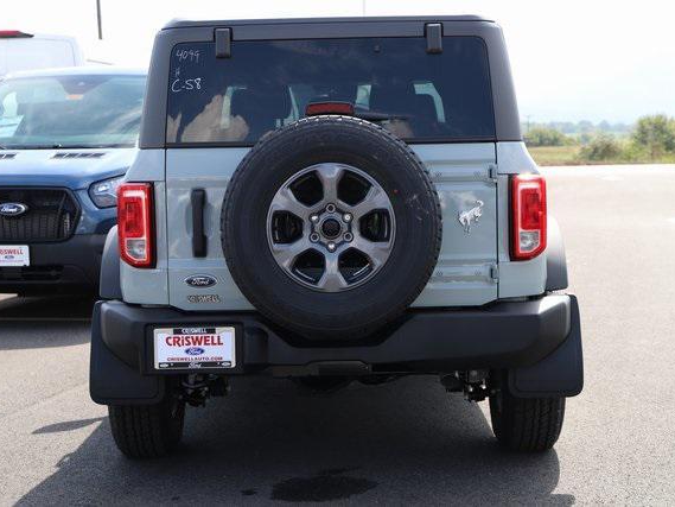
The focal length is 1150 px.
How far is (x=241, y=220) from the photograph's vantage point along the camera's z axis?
13.9 ft

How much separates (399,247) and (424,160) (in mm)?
481

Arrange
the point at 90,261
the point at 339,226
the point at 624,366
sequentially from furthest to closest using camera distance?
the point at 90,261 > the point at 624,366 > the point at 339,226

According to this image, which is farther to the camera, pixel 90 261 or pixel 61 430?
pixel 90 261

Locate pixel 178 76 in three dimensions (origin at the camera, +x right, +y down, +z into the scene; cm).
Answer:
(-65, -72, 471)

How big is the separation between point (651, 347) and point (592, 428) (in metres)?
2.32

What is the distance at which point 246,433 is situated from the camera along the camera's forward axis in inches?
222

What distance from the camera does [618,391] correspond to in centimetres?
648

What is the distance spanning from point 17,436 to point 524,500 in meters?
2.56

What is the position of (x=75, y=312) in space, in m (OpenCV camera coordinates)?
(-2.20, 0.50, 9.67)

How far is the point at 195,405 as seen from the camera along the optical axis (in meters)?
5.16

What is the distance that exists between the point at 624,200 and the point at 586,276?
1001 cm

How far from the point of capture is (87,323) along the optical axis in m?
9.05

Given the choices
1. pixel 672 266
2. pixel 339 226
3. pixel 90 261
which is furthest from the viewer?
pixel 672 266

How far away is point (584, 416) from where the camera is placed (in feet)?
19.4

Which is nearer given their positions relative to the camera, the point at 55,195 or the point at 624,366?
the point at 624,366

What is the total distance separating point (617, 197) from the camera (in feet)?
71.2

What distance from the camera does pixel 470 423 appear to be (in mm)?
5801

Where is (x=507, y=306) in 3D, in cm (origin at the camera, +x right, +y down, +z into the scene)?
(68, 21, 460)

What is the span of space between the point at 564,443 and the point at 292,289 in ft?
5.99

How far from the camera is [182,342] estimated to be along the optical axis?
4.50 meters

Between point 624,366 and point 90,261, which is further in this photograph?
point 90,261

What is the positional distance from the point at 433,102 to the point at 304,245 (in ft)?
2.86
